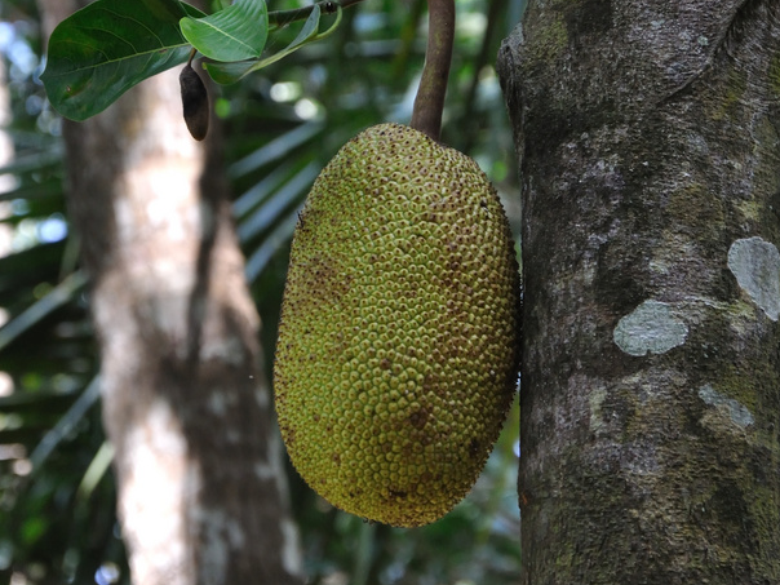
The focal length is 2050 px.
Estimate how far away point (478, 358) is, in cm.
157.2
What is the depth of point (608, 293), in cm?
140.5
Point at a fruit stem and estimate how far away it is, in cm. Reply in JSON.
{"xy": [437, 51], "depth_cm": 175.0}
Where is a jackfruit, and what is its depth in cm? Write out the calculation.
Location: (397, 329)
Edges: (386, 522), (408, 128)
Size in pixels = sqrt((408 - 386)^2 + (522 - 128)^2) = 395 px
True size ≈ 31.4 cm
Depth = focal length * true size / size in pixels = 2050 * 31.4 / 395 = 163.0 cm
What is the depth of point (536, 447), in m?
1.417
